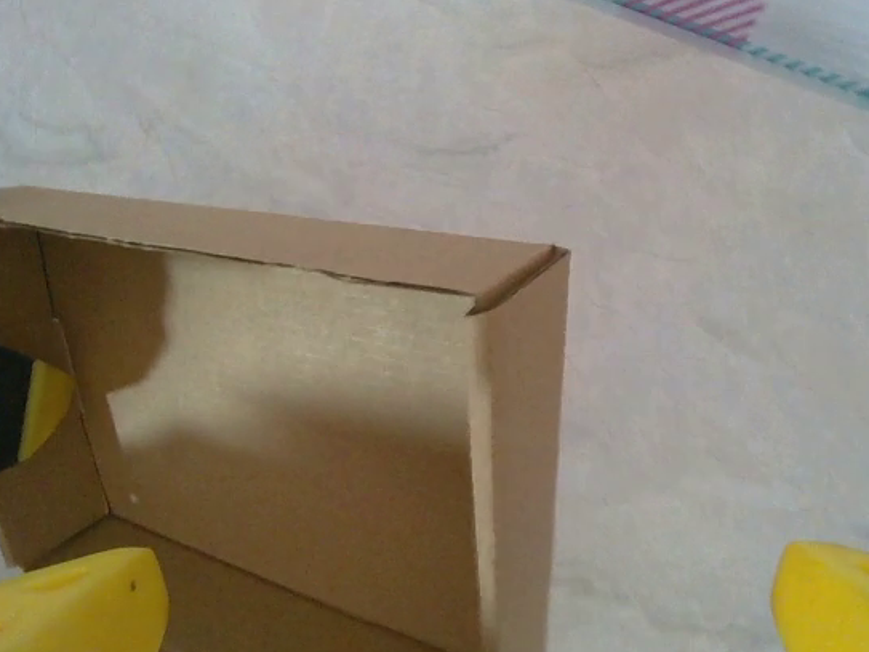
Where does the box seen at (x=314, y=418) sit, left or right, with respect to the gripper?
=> left
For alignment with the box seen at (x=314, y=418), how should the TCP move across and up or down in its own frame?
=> left by 4.6 centimeters / down by 3.3 centimeters
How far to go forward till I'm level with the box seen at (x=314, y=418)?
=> 9.3 centimeters
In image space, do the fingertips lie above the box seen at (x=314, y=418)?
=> no
